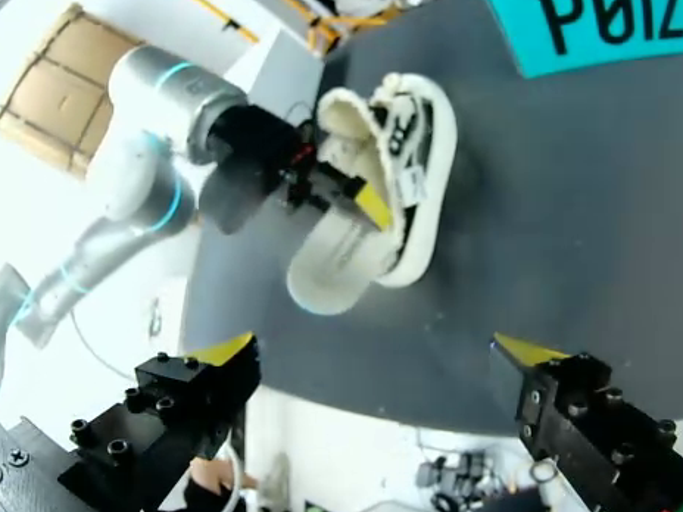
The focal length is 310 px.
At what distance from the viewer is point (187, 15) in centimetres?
141.3

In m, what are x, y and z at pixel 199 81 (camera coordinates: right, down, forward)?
(-0.148, -0.170, 0.255)

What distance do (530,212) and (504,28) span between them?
194 millimetres

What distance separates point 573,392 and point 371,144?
1.022 feet

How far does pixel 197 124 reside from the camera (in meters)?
0.255

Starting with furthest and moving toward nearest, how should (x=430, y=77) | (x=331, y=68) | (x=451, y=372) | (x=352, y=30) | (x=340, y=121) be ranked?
(x=352, y=30) → (x=331, y=68) → (x=430, y=77) → (x=340, y=121) → (x=451, y=372)

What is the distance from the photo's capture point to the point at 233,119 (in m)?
0.263

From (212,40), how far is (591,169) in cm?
221.4

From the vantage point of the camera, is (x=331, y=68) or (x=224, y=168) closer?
(x=224, y=168)

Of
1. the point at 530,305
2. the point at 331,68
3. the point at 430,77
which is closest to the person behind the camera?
the point at 530,305

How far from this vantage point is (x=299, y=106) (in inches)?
21.24

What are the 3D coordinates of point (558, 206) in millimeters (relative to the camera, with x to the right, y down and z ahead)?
(193, -42, 228)

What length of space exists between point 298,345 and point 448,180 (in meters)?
0.280

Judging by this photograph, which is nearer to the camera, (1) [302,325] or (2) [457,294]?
(2) [457,294]

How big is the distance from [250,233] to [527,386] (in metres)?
0.555

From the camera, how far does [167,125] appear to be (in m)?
0.264

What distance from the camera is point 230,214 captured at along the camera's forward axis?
25.4 cm

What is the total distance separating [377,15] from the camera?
182.6cm

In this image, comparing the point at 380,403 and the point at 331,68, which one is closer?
the point at 380,403

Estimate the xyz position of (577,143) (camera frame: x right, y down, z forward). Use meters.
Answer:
(0.225, -0.106, 0.222)

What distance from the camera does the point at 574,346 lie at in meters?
0.191

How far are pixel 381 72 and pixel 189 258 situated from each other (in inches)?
54.87

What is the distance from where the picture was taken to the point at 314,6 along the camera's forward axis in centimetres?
185.0
